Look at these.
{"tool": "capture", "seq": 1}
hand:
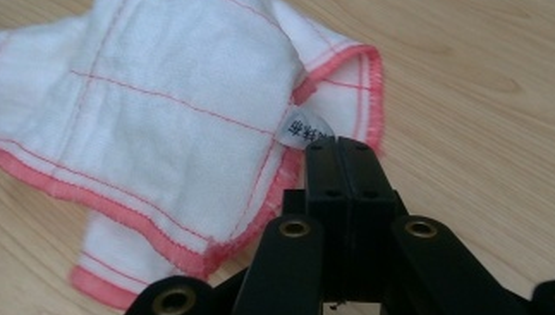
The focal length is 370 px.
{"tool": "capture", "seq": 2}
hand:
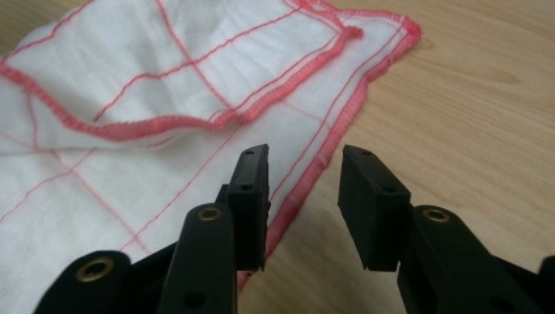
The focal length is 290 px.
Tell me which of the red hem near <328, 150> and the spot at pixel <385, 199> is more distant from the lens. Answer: red hem near <328, 150>
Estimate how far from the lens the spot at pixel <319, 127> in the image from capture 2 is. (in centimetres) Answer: 14.0
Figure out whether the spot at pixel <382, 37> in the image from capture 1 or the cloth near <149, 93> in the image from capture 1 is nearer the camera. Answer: cloth near <149, 93> in the image from capture 1
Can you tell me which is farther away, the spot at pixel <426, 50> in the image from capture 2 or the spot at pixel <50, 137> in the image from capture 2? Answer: spot at pixel <426, 50> in the image from capture 2
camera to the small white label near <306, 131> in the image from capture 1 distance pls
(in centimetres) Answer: 11.7
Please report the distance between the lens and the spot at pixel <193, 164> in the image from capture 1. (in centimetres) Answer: 11.4
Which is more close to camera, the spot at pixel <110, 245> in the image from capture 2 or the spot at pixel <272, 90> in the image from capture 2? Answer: spot at pixel <110, 245> in the image from capture 2
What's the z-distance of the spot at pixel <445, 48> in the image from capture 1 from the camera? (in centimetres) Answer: 20.9
